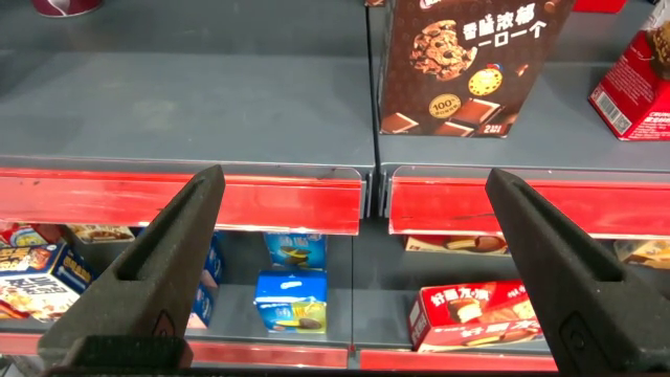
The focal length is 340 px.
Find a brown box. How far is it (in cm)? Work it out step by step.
Location: (468, 46)
Edges: (382, 68), (540, 68)
Apparent span = 540 - 382 = 158 px
Real span ≈ 8.9 cm
Distance = focal length × real span / apparent span = 340 × 8.9 / 158 = 19.2 cm
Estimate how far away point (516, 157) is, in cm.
22.4
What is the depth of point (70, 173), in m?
0.22
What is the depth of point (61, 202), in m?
0.22
